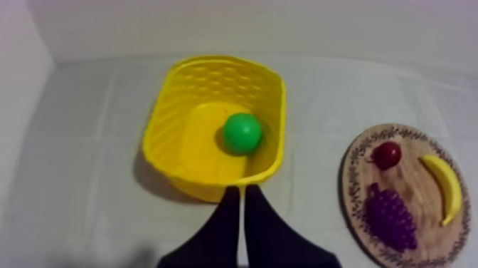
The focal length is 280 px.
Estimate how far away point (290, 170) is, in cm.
48.2
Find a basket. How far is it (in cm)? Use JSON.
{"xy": [160, 136], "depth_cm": 40.6}
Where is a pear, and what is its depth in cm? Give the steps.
Location: (242, 132)
Edge pixels: (242, 112), (242, 155)
Span in the image = 155 - 112 = 43 px
Actual span ≈ 7.1 cm
Distance = focal length × actual span / span in the image = 280 × 7.1 / 43 = 46.2 cm
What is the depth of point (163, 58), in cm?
63.0
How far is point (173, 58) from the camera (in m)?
0.63
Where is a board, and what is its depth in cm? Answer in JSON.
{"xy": [358, 178], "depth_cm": 46.6}
